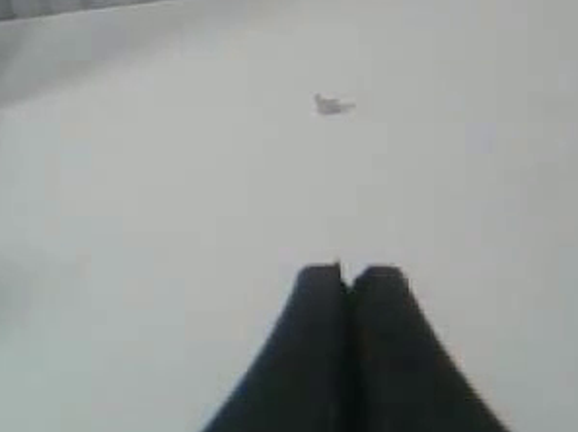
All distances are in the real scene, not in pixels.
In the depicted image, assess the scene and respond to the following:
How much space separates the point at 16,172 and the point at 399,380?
1.739ft

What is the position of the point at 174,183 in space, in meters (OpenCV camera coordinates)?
(-0.065, -0.019, 0.553)

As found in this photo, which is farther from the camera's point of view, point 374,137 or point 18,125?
point 18,125

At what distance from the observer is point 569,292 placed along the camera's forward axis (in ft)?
1.43

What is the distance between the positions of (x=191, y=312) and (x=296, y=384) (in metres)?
0.38

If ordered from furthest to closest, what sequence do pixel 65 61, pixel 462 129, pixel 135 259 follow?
pixel 65 61
pixel 462 129
pixel 135 259

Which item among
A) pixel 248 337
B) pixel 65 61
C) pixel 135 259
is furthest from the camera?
pixel 65 61

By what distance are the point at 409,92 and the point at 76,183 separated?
0.21m

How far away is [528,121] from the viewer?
0.55 m

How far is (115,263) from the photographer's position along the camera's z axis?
0.50 m

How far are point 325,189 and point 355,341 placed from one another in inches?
16.87

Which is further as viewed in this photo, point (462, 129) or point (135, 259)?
point (462, 129)

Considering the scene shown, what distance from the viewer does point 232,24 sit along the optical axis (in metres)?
0.70

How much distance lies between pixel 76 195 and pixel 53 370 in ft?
0.44

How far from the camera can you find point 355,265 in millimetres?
473

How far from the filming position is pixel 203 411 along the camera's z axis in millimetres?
418

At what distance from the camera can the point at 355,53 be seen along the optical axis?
64.1 centimetres

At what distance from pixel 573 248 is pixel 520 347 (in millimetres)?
68

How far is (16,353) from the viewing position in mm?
464

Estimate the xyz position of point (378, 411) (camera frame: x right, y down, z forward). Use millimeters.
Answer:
(8, 17, 87)

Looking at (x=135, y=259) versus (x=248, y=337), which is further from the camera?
(x=135, y=259)

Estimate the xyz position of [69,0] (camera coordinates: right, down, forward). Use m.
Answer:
(-0.200, -0.195, 0.865)

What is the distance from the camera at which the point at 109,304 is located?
48.0cm
